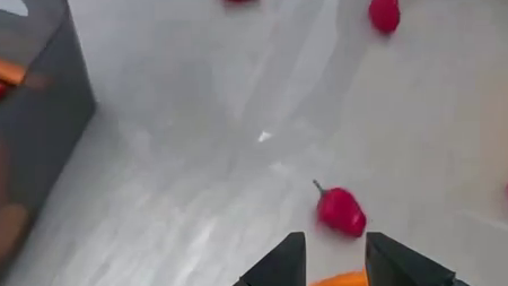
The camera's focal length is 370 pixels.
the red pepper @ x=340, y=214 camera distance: 0.249 m
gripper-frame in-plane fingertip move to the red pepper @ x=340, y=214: 0.015 m right, then 0.044 m down
